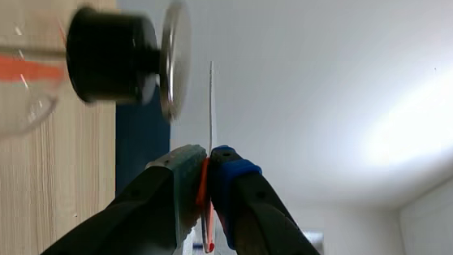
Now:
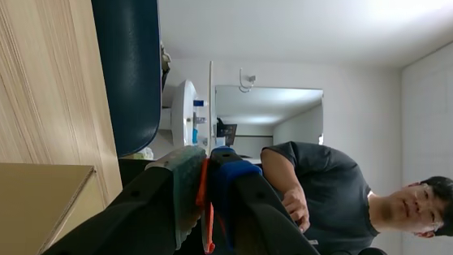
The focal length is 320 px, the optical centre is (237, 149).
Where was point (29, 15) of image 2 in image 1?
[69, 184]
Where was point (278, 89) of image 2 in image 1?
hidden
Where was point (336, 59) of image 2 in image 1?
[332, 203]
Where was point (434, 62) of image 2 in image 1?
[427, 204]
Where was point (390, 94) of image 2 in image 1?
[390, 236]
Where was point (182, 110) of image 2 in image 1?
[181, 254]
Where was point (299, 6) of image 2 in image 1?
[293, 157]
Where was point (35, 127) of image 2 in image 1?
out of view
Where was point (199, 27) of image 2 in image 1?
hidden
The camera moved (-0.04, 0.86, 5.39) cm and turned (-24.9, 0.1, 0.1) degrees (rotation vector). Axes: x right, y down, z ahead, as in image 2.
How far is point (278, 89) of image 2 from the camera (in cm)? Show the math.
In image 1: hidden, so can't triangulate
Depth ≈ 275.7 cm
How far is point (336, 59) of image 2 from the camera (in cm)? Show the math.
In image 1: (332, 203)
Lens distortion: small
Without the rotation = (332, 203) rotated by (24.9, -0.1, -0.1) degrees = (333, 61)
Disparity in x = 333 − 336 = -3 px, too small to triangulate
Depth ≈ 264.8 cm
